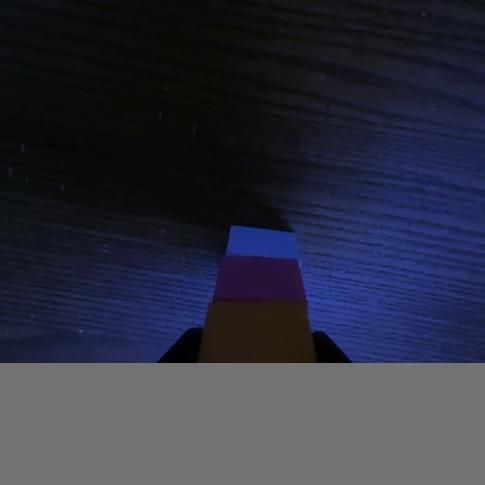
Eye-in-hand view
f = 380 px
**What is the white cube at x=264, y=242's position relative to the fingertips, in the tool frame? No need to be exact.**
right by 0.00m, up by 0.00m, forward by 0.05m

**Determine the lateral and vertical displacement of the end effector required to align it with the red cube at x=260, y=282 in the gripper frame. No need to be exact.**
right by 0.00m, up by 0.01m

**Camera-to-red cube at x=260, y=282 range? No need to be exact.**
0.11m

